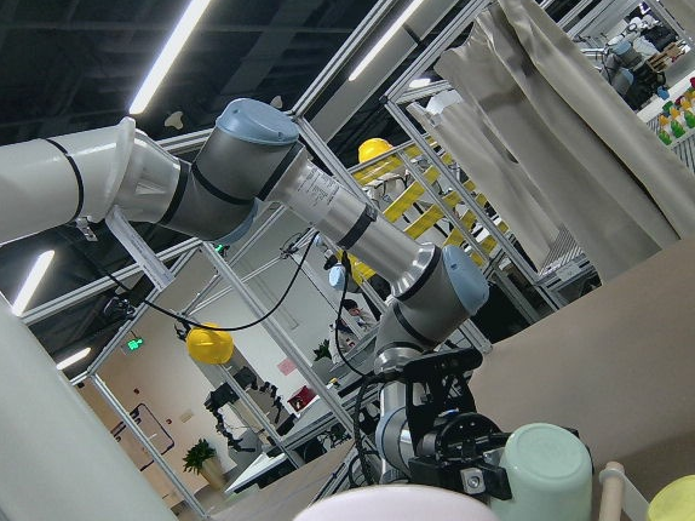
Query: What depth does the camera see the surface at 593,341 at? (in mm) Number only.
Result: 1160
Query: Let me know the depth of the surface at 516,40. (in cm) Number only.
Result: 183.8
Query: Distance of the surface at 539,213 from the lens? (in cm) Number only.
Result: 254.8
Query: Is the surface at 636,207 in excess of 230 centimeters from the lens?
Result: no
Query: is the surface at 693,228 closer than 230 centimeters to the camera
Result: yes
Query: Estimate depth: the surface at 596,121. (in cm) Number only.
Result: 176.2
